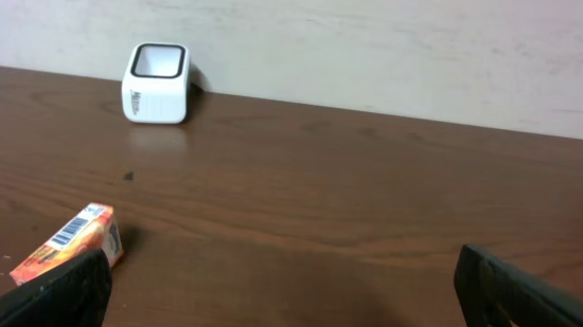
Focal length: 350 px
Q1. Distance, the point at column 149, row 178 to the point at column 94, row 235? I need it in mm.
A1. 147

Q2. Distance, the point at column 51, row 205 to the point at column 140, row 309? I need it in mm.
A2. 163

Q3. Distance, the point at column 443, row 211 to the point at column 112, row 224? I need it in mm.
A3. 332

Q4. Between the point at column 112, row 224 and the point at column 410, row 212, which is nearer the lens?
A4. point at column 112, row 224

Q5. distance from camera to the point at column 149, row 178? I need it in mm.
A5. 383

